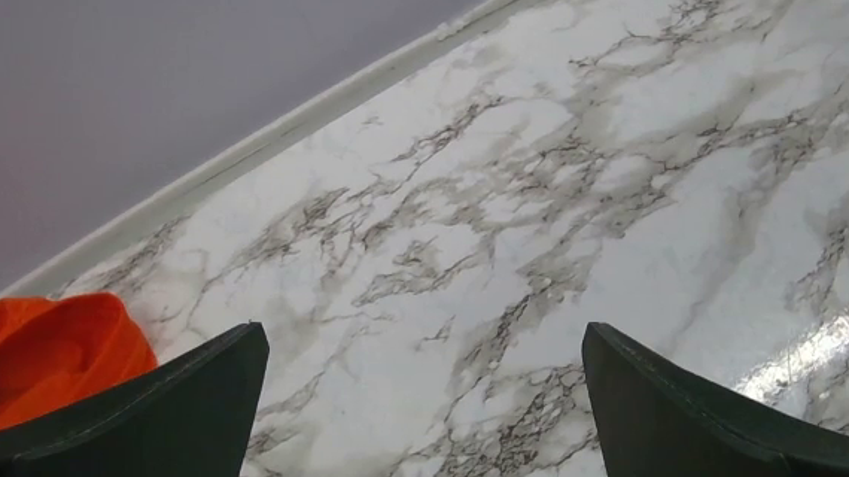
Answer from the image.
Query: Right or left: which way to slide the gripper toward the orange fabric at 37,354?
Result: left
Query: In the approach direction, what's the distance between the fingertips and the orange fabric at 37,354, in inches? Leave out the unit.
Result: 5.0
